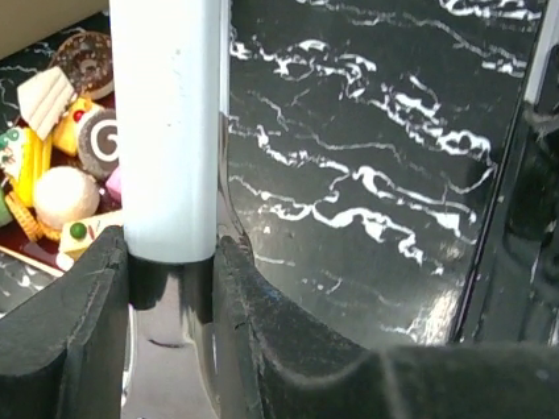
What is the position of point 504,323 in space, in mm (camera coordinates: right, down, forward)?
(172, 88, 486)

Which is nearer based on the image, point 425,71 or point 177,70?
point 177,70

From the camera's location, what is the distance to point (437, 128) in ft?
1.794

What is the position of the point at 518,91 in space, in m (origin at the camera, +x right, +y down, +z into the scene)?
(0.217, -0.110, 0.563)

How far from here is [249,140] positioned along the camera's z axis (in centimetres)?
53.8

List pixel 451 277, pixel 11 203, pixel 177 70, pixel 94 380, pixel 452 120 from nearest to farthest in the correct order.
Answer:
pixel 94 380, pixel 177 70, pixel 11 203, pixel 451 277, pixel 452 120

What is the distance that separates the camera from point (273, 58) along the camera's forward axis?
572mm

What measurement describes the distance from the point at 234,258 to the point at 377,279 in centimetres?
38.7

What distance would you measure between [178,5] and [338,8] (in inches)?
20.80

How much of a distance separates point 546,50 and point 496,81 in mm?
57

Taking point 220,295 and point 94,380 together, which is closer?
point 94,380

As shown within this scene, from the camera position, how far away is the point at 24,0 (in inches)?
19.86

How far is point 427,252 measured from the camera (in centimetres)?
50.4

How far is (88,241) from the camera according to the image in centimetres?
44.8

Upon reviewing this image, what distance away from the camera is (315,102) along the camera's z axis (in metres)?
0.555

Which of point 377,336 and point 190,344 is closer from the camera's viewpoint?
point 190,344

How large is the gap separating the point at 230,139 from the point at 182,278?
41.9 centimetres

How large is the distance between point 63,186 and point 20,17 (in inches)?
7.46

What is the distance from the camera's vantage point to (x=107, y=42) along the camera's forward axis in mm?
536

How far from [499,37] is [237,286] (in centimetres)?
55.6

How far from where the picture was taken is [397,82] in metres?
0.563

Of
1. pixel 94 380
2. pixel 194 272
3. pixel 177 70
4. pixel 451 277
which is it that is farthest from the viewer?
pixel 451 277

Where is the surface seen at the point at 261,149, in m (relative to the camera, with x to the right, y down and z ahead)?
(-0.018, -0.056, 0.535)
